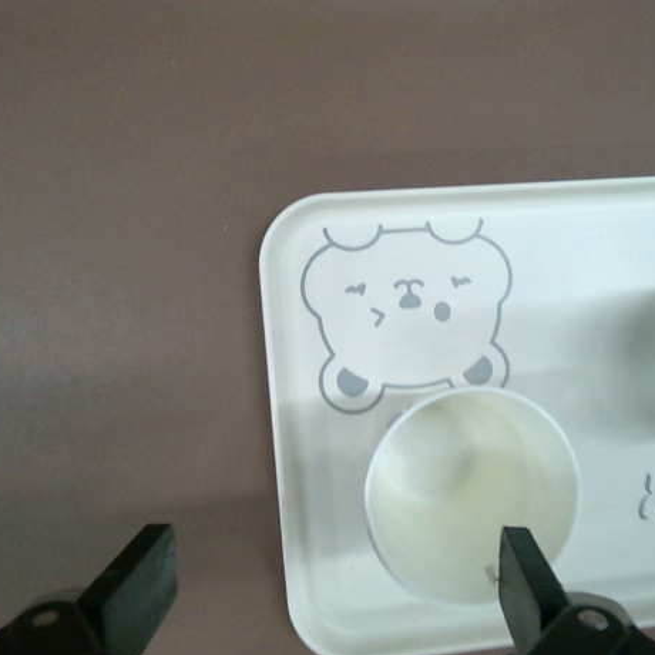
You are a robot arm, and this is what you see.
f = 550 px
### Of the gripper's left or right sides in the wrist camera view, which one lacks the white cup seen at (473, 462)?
Left

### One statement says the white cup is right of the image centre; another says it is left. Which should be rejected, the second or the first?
The second

